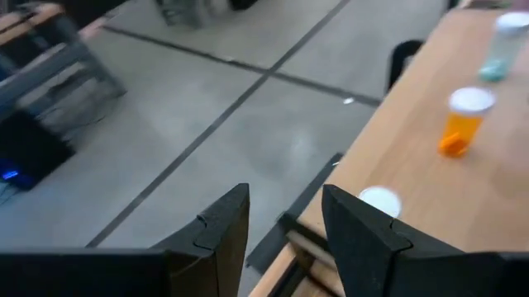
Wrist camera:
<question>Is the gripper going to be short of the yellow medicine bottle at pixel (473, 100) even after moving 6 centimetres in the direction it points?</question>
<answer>yes</answer>
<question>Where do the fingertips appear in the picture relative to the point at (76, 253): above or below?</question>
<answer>In the picture, the fingertips are above the point at (76, 253).</answer>
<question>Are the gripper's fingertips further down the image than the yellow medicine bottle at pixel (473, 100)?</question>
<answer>Yes.</answer>
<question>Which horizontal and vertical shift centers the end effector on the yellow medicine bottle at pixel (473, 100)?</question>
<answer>Lining the jaws up with the yellow medicine bottle at pixel (473, 100) requires a translation of 14.5 centimetres right and 2.3 centimetres up.</answer>
